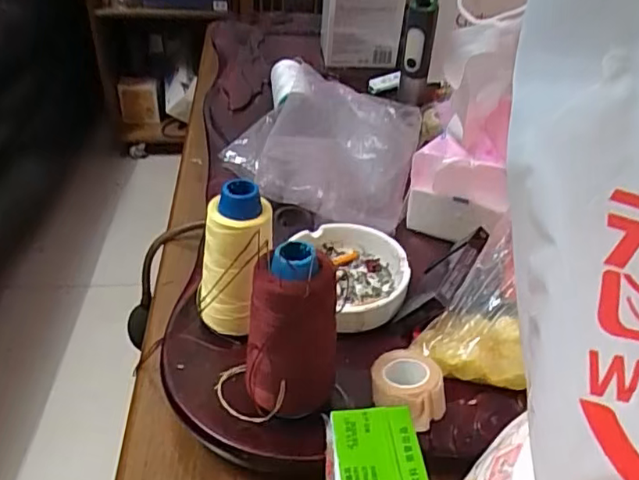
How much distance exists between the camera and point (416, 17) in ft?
1.894

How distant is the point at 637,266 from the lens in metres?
0.189

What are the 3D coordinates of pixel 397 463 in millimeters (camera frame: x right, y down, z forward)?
(36, 105, 277)

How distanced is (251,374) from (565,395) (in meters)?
0.211

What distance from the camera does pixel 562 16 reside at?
7.78 inches

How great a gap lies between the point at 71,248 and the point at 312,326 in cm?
105.1

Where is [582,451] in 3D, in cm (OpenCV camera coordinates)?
(8.5, 6.8, 19.1)

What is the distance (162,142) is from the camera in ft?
4.942

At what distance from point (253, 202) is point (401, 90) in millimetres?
351

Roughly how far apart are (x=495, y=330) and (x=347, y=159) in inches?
10.03

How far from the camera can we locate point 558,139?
187 millimetres

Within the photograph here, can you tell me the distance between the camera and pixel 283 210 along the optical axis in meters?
0.551

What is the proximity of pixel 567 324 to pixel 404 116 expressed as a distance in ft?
1.479

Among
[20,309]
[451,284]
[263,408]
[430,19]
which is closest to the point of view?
[263,408]

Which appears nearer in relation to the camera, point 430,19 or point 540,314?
point 540,314

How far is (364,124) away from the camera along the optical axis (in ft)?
2.036

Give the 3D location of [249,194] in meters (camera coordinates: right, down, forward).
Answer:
(-0.043, -0.028, 0.367)

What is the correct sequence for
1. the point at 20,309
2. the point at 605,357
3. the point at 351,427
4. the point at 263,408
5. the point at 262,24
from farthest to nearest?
the point at 20,309
the point at 262,24
the point at 263,408
the point at 351,427
the point at 605,357

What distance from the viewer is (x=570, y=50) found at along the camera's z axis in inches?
7.71

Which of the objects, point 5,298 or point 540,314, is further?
point 5,298

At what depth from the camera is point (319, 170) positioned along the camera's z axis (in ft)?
1.780

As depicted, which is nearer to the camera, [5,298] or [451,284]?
[451,284]

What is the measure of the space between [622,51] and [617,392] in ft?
0.363
